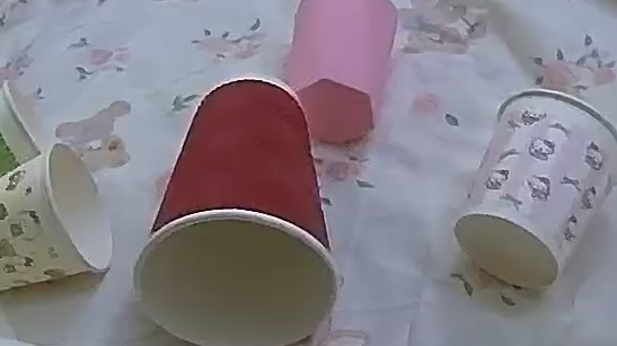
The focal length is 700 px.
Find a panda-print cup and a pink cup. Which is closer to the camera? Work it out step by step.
Panda-print cup: pixel (31, 222), depth: about 32.3 cm
Pink cup: pixel (338, 56), depth: about 38.6 cm
Depths: 32.3 < 38.6
Closer to the camera: panda-print cup
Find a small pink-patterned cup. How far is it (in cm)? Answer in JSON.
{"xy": [537, 182], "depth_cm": 28.5}
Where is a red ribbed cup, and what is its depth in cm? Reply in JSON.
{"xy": [244, 203], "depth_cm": 27.5}
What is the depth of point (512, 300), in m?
0.307
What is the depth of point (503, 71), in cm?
41.7
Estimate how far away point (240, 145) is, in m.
0.311
